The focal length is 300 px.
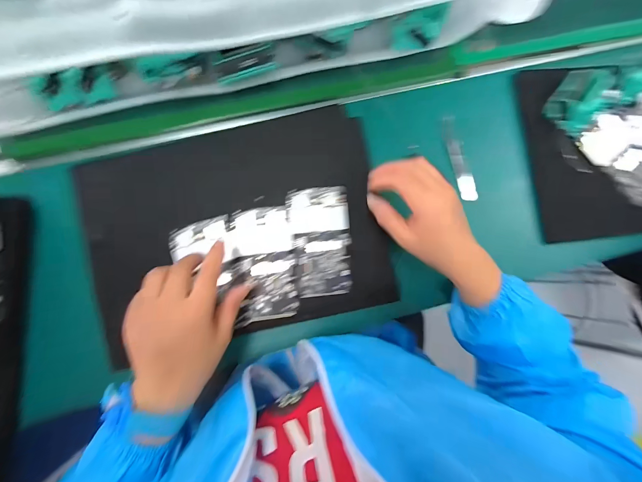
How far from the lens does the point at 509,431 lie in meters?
0.195

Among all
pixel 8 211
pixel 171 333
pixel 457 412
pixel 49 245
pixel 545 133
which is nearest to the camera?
pixel 457 412

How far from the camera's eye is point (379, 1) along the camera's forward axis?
1.096ft

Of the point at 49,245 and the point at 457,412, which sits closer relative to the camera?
the point at 457,412

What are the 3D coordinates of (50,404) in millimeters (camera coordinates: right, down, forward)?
(-324, 195, 354)

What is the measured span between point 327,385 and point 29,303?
36.8cm

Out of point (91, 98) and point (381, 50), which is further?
point (381, 50)

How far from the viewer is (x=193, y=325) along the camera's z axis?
0.269 metres

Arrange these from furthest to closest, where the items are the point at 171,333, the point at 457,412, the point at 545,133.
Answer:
the point at 545,133, the point at 171,333, the point at 457,412

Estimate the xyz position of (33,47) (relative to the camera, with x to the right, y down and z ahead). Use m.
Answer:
(-0.318, -0.213, 0.327)

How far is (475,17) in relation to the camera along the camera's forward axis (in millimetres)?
376

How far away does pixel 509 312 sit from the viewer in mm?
299

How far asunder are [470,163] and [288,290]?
0.300 metres

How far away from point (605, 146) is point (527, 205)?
14.5 cm

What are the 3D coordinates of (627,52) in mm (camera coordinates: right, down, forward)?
(398, -245, 383)

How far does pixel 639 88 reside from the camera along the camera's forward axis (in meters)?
0.397

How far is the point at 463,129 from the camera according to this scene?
0.407 m

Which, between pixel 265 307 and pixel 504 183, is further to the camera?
pixel 504 183

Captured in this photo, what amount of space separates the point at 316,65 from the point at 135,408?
1.395 ft

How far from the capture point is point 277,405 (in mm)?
282

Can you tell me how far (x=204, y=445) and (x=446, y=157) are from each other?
42.6 centimetres

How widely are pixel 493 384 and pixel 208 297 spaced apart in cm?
34.0

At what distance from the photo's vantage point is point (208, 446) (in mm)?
252
